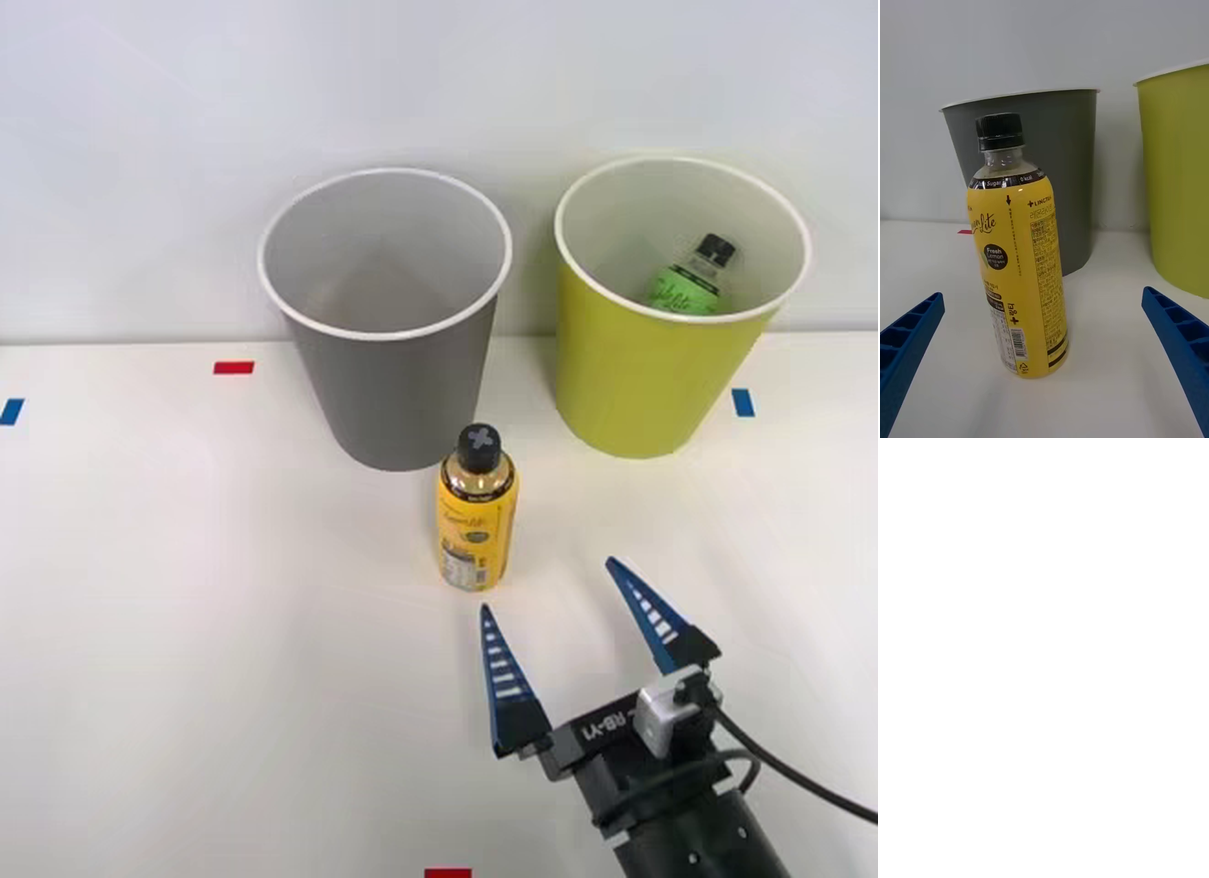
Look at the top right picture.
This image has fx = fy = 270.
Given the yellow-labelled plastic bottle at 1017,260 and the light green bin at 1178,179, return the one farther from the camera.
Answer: Farther: the light green bin
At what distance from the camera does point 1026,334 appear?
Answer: 20.1 centimetres from the camera.
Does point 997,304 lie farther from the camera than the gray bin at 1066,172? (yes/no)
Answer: no
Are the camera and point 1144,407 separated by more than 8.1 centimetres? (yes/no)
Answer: yes
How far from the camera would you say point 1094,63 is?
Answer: It's about 39.5 centimetres away.
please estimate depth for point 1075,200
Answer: 33.5 centimetres.
